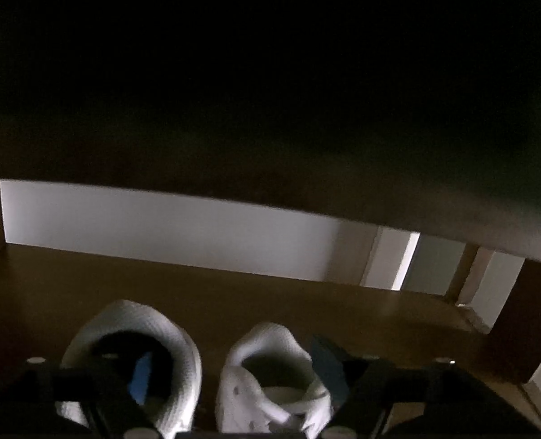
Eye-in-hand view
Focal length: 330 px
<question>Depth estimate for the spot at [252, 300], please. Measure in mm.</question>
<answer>363 mm</answer>
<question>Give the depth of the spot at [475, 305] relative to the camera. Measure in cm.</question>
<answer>42.6 cm</answer>
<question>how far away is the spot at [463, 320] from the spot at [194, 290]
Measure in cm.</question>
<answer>37.2 cm</answer>
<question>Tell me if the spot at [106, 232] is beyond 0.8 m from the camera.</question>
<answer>no</answer>
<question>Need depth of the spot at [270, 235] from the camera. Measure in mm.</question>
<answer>481 mm</answer>
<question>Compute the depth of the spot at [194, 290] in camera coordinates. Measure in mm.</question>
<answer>357 mm</answer>
